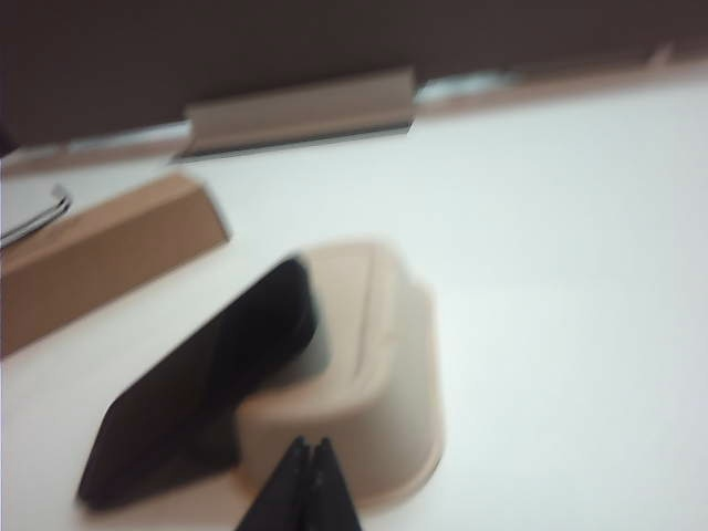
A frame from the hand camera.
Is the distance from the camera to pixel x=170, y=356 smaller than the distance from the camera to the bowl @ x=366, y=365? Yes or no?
No.
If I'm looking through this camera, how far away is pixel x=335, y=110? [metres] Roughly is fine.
About 0.75 m.
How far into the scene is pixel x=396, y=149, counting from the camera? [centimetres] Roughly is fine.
About 60 cm.
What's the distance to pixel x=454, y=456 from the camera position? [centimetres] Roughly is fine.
About 24 cm.
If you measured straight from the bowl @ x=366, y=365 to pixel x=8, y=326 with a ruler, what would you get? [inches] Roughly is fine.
About 13 in.
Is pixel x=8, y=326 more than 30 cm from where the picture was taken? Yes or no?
Yes.
